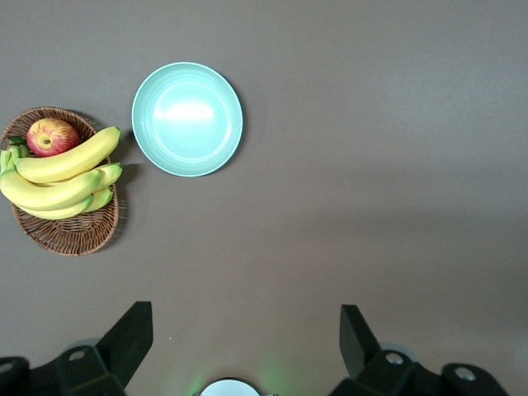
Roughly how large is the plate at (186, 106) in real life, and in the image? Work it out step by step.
Actual span: about 19.8 cm
Edge pixels: (187, 62), (187, 176)
Span in the image = 176 - 62 = 114 px
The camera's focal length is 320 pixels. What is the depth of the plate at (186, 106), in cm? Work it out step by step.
Depth = focal length * actual span / span in the image = 320 * 19.8 / 114 = 55.6 cm
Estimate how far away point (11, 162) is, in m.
0.54
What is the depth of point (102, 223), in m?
0.62
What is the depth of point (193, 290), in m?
0.67
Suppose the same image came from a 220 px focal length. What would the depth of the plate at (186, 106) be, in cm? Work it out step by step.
Depth = focal length * actual span / span in the image = 220 * 19.8 / 114 = 38.2 cm
